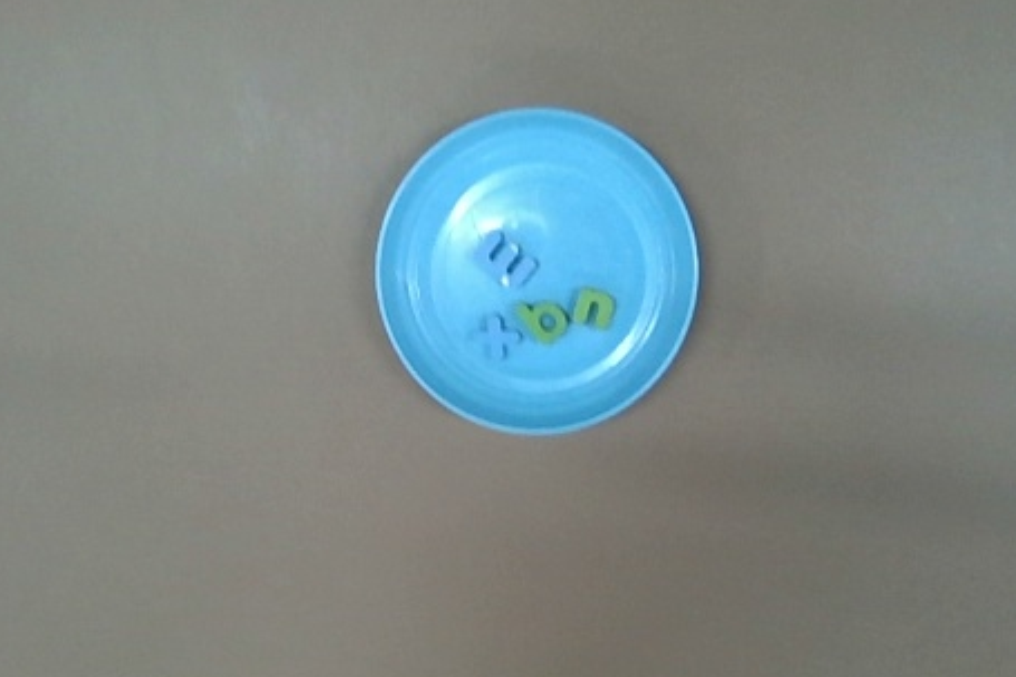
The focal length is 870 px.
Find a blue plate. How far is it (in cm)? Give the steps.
Location: (574, 184)
Edge pixels: (538, 108), (538, 434)
Size in the image = 434 - 108 = 326 px
Actual size ~ 20.1 cm
Distance = focal length * actual size / size in the image = 870 * 20.1 / 326 = 53.6 cm
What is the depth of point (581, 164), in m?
0.538
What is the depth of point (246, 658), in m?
0.632
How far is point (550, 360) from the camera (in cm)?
56.8
